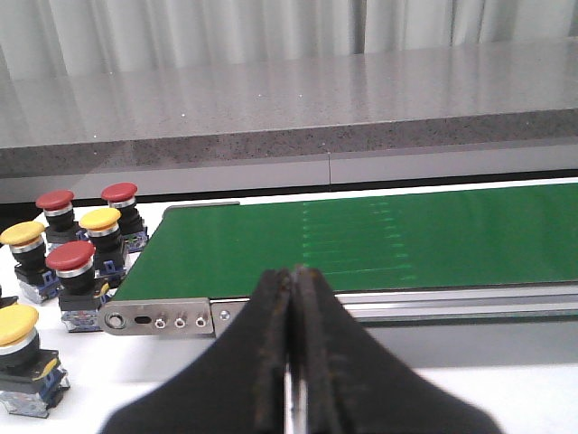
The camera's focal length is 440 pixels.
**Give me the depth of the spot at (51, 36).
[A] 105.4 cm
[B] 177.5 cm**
A

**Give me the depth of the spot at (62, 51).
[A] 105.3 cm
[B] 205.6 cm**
A

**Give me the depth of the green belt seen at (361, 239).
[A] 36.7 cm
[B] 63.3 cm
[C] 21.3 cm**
A

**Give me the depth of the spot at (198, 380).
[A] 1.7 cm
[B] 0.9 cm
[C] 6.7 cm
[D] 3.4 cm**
C

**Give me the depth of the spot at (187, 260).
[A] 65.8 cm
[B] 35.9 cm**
B

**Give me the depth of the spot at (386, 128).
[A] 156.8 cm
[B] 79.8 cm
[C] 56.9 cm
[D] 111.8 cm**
C

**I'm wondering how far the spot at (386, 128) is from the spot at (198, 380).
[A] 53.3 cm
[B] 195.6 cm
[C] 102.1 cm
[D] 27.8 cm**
A

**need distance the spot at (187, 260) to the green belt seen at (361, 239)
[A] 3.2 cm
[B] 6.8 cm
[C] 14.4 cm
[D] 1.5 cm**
C

